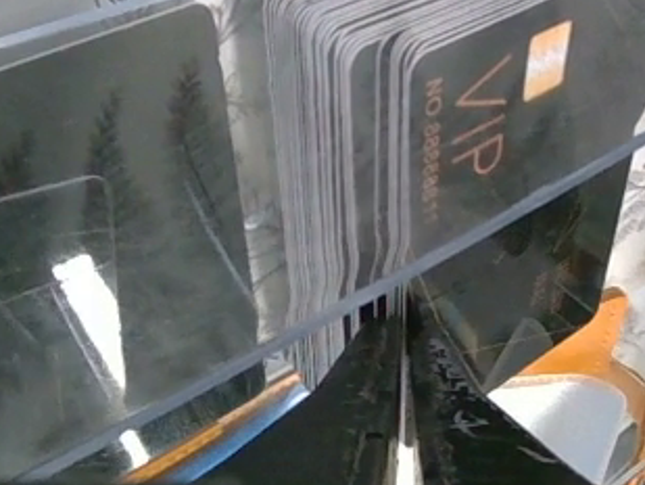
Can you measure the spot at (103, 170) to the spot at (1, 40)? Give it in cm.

Just about 2.6 cm.

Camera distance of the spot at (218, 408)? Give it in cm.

Its depth is about 18.3 cm.

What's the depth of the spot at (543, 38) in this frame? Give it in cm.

It's about 13.0 cm away.

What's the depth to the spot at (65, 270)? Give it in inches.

Its depth is about 5.6 in.

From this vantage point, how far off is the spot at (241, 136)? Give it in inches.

The spot at (241, 136) sits about 5.8 in away.

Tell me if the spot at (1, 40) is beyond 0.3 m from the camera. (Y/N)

N

